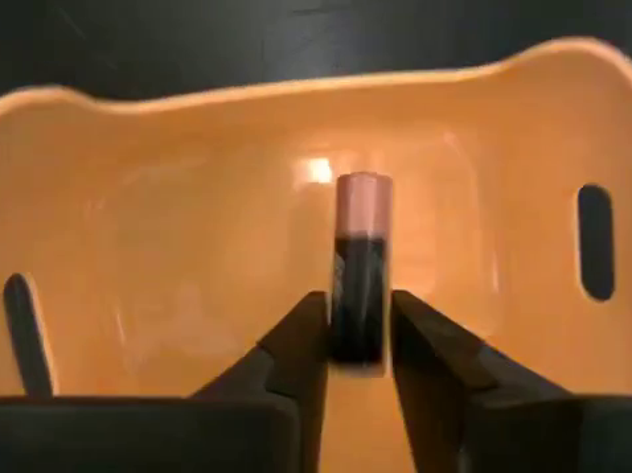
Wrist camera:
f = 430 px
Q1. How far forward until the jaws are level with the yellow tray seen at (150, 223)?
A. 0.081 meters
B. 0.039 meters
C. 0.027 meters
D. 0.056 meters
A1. C. 0.027 meters

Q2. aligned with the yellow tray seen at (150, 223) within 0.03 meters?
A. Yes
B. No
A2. B. No

